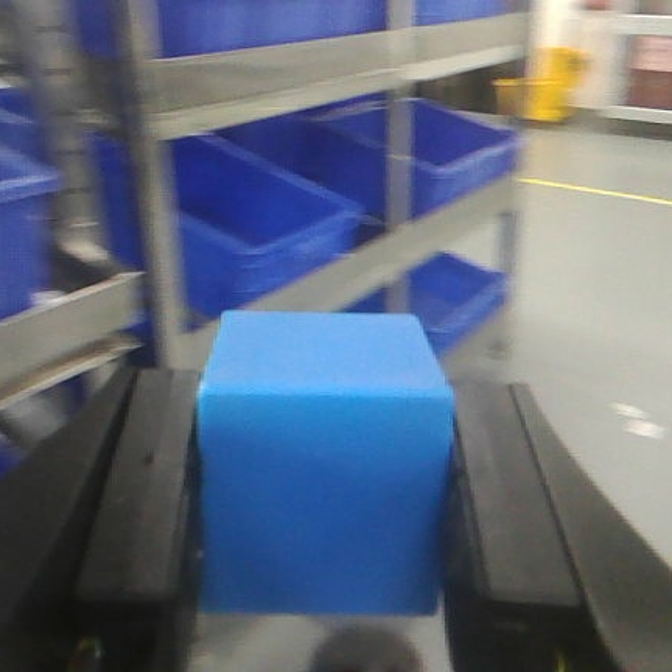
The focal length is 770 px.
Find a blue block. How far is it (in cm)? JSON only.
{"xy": [327, 408], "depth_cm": 9.8}
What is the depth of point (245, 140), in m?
1.788
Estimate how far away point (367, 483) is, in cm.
10.1
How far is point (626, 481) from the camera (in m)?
1.669
